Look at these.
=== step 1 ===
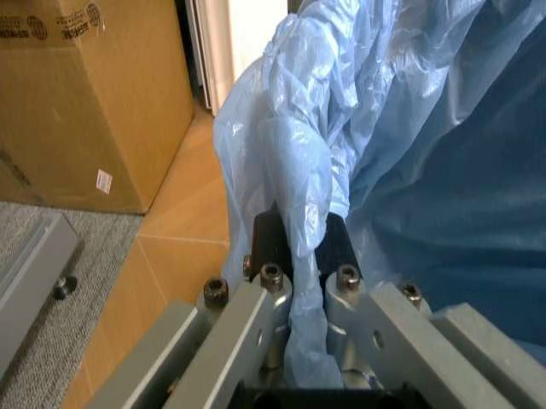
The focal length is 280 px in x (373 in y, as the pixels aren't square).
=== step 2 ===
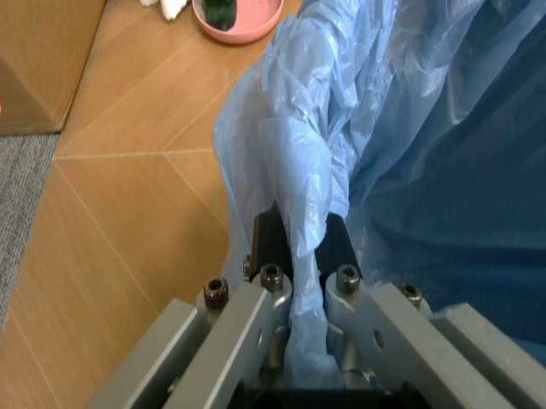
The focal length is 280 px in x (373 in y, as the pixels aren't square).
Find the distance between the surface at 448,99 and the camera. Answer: 18.4cm
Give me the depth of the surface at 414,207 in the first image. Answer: 24.4cm
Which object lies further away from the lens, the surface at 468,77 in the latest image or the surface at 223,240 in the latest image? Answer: The surface at 223,240 in the latest image
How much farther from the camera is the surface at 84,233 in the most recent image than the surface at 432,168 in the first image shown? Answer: 23.1cm
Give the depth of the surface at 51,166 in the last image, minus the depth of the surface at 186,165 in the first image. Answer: -23.0cm
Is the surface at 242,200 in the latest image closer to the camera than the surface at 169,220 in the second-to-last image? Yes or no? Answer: Yes
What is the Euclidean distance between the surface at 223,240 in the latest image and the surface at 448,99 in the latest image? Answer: 33.6cm
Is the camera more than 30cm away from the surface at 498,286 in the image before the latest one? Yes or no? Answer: No
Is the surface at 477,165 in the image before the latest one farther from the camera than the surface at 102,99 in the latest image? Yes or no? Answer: No
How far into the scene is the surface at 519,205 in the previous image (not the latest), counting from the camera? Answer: 19.0cm
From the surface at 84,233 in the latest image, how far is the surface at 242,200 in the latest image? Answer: 43.1cm
